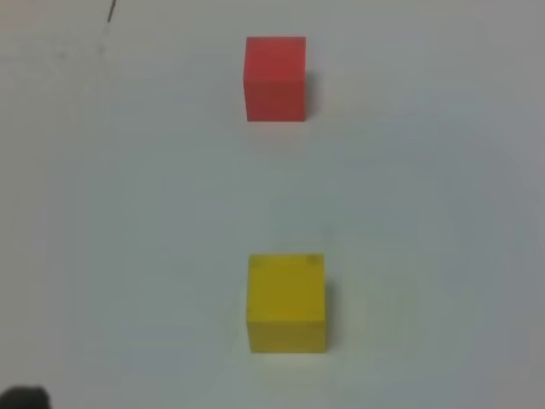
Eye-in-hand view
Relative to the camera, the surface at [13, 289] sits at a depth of 41 centimeters.
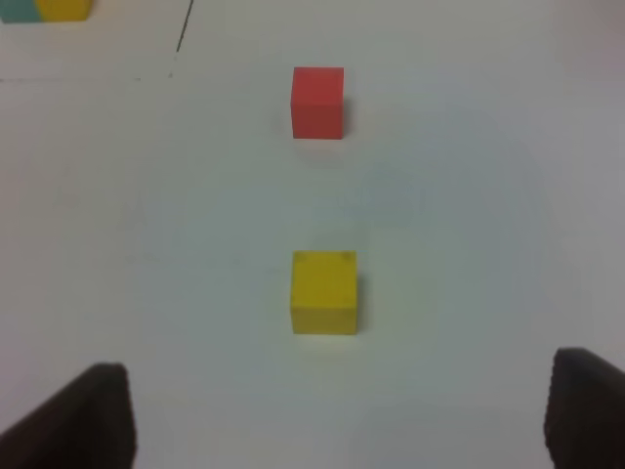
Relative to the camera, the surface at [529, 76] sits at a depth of 52 centimeters.
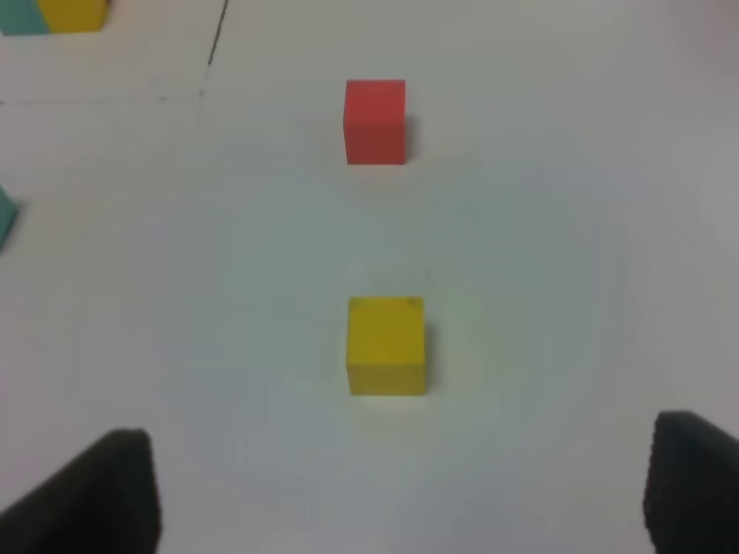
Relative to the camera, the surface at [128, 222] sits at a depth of 46 centimeters.
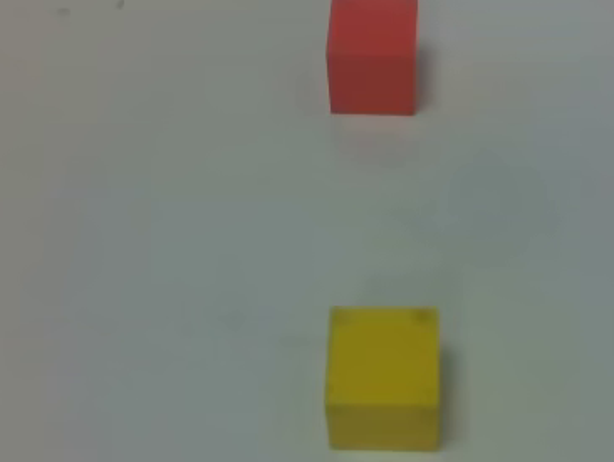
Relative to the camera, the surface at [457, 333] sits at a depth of 40 centimeters.
